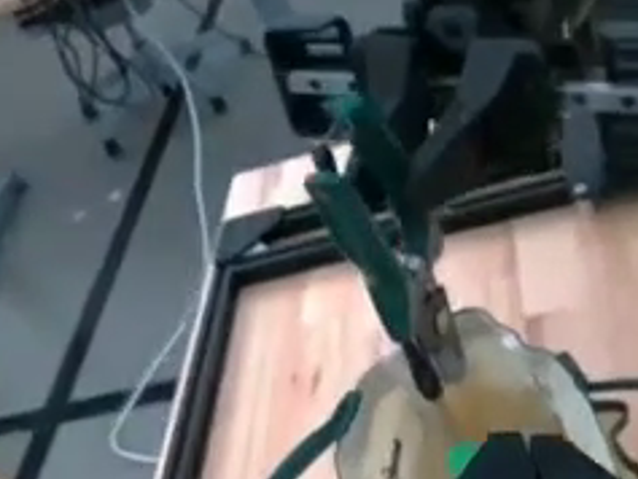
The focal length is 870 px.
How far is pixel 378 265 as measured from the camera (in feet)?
1.00

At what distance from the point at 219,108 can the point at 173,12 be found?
602mm

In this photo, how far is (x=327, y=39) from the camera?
15.64 inches

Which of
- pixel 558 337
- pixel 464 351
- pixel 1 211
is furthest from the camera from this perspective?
pixel 1 211

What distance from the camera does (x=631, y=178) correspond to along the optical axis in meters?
0.69

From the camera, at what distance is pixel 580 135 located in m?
0.71

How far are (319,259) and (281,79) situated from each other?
36.8 cm

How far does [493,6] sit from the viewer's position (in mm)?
358

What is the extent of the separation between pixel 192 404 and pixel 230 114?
2.40 meters

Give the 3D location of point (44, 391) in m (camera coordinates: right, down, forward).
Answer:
(-0.673, 0.385, 2.267)

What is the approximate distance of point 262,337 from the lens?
0.73m

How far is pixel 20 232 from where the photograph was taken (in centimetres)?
294.6

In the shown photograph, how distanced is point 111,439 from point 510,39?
1850 mm

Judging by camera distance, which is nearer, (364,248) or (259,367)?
(364,248)

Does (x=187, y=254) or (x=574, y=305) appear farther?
(x=187, y=254)

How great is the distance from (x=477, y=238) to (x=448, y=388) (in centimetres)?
32.7

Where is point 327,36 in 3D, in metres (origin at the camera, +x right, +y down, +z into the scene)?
(0.005, -0.088, 0.397)

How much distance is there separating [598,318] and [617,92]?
28.2 centimetres

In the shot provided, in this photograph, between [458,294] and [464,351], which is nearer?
[464,351]

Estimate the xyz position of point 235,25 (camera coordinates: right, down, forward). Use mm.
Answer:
(-296, -802, 3492)

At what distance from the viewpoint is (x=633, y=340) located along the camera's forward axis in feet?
1.87

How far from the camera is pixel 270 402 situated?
0.67m

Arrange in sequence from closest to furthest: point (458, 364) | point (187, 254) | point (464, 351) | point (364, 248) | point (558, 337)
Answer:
point (364, 248) < point (458, 364) < point (464, 351) < point (558, 337) < point (187, 254)
